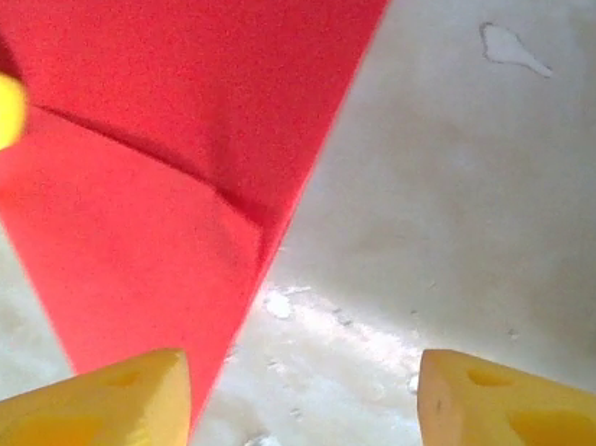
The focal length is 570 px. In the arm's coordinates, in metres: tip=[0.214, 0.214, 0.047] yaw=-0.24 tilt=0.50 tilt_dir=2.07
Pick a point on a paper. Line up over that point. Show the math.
Paper: pixel (188, 28)
Where the gripper would land: (365, 301)
Gap right in the picture ~ -0.041 m
Gap up in the picture ~ 0.064 m
Picture right, in the arm's axes = (cos(yaw), sin(yaw)) = (cos(-0.24), sin(-0.24)) = (0.971, -0.238)
Picture up, in the arm's axes = (-sin(yaw), cos(yaw)) = (0.238, 0.971)
Move = gap right * picture right + gap up * picture up = -0.041 * (0.971, -0.238) + 0.064 * (0.238, 0.971) = (-0.025, 0.072) m
Target = tip + move = (0.214, 0.214) + (-0.025, 0.072) = (0.189, 0.286) m
Distance to move = sqrt((-0.025)**2 + 0.072**2) = 0.076 m
Lined up before moving (within 0.02 m)? 0.076 >= 0.02, so no
